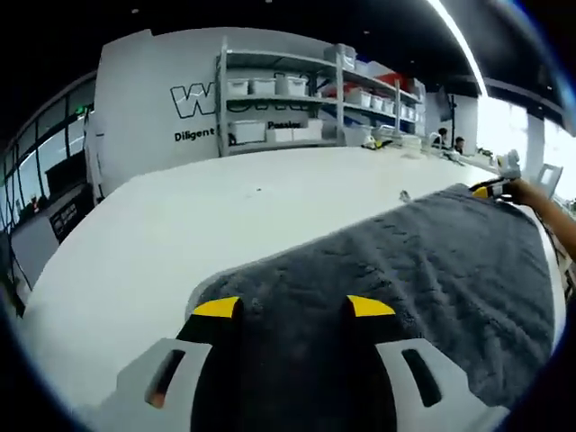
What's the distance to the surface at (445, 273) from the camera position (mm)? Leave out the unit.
134
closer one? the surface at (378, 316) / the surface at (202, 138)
surface at (378, 316)
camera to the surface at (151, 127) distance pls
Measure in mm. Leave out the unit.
1698
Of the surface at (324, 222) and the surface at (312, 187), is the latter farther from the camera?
Yes.
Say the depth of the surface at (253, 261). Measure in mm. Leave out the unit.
176
